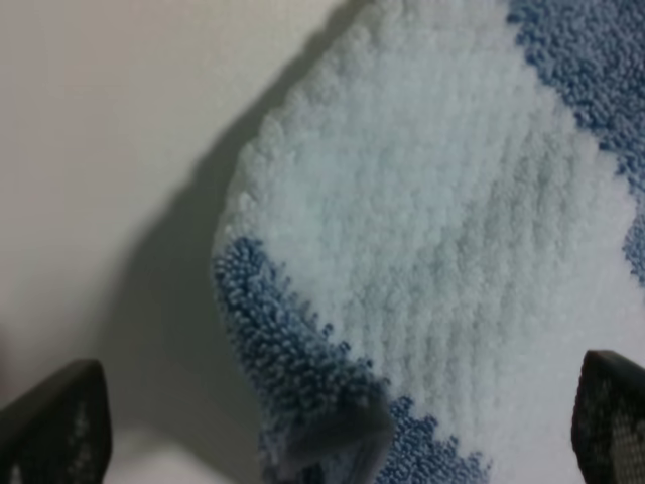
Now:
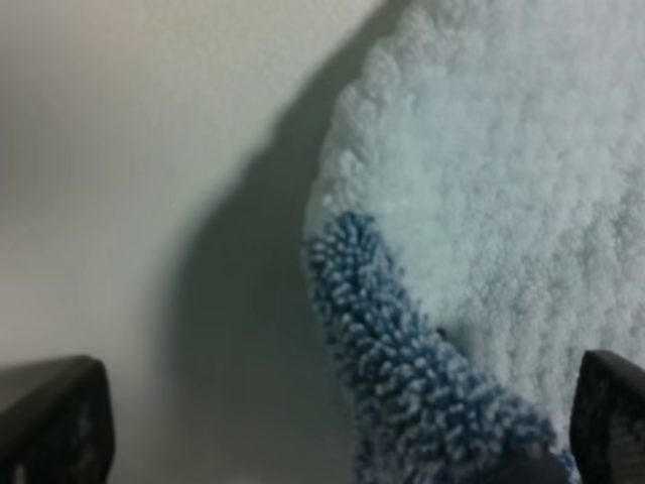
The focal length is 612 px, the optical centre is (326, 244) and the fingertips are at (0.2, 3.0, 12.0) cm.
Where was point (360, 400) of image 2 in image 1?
[247, 371]
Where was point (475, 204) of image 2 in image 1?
[349, 229]
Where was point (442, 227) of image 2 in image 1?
[325, 246]
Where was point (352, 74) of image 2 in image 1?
[252, 132]
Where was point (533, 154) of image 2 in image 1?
[391, 193]
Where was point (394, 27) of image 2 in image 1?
[282, 101]
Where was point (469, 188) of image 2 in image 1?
[343, 217]
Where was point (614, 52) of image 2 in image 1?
[448, 119]
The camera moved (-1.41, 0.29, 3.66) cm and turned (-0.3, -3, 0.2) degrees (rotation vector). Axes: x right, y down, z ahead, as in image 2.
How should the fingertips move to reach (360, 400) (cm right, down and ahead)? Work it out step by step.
In image 1: (247, 371)
Lens distortion: small
Corrected for the turn = (247, 371) rotated by (0.3, 3, -0.2) degrees = (280, 367)
Disparity in x = 280 - 360 = -80 px
Pixels from centre = 280 - 326 = -46 px
Depth = (focal length * move right - pixels from centre * move ahead) / disparity = (612 * (-1.41) - (-46) * 3.66) / (-80) = (-862.92 - (-168.36)) / (-80) = -694.56 / (-80) = 8.7 cm
Right of the camera = (x - centre x) * depth / focal length = (360 - 326) * 8.7 / 612 = 0.5 cm
Down from the camera = (y - centre y) * depth / focal length = (400 - 244) * 8.7 / 612 = 2.2 cm
From the fingertips = (right, down, depth) - fingertips = (0.5, 2.2, 8.7) - (0.2, 3.0, 12.0) = (0.3, -0.8, -3.3) cm
Would closing now pinch that exact spot? no
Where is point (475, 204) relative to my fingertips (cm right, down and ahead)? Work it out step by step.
In image 1: (349, 229)
Lens distortion: small
Corrected for the turn = (349, 229) rotated by (0.3, 3, -0.2) degrees = (381, 226)
Disparity in x = 381 - 475 = -94 px
Pixels from centre = 381 - 326 = 55 px
Depth = (focal length * move right - pixels from centre * move ahead) / disparity = (612 * (-1.41) - 55 * 3.66) / (-94) = (-862.92 - 201.3) / (-94) = -1064.22 / (-94) = 11.3 cm
Right of the camera = (x - centre x) * depth / focal length = (475 - 326) * 11.3 / 612 = 2.8 cm
Down from the camera = (y - centre y) * depth / focal length = (204 - 244) * 11.3 / 612 = -0.7 cm
From the fingertips = (right, down, depth) - fingertips = (2.8, -0.7, 11.3) - (0.2, 3.0, 12.0) = (2.6, -3.7, -0.7) cm
Would closing now pinch that exact spot? no
